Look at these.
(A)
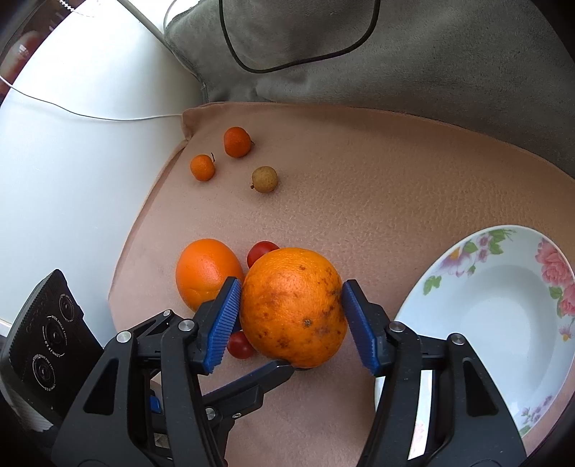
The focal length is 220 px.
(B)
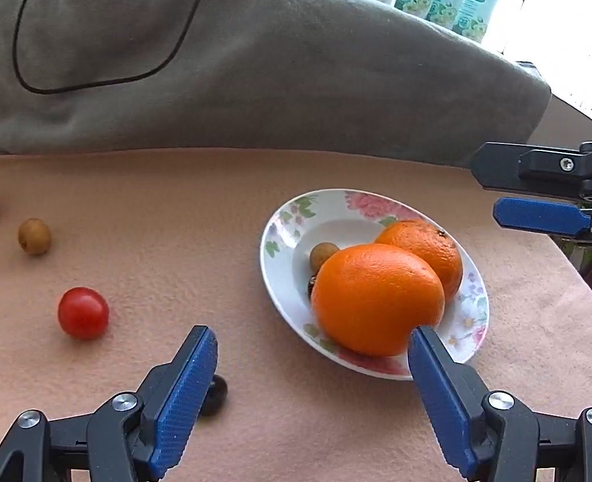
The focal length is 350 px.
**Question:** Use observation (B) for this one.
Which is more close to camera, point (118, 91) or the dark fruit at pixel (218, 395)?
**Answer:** dark fruit at pixel (218, 395)

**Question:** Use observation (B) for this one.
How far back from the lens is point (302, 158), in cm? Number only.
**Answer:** 37.2

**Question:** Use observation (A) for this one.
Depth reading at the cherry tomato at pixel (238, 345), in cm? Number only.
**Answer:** 15.9

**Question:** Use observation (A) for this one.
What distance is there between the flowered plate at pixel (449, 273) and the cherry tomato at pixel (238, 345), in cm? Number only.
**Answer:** 16.6

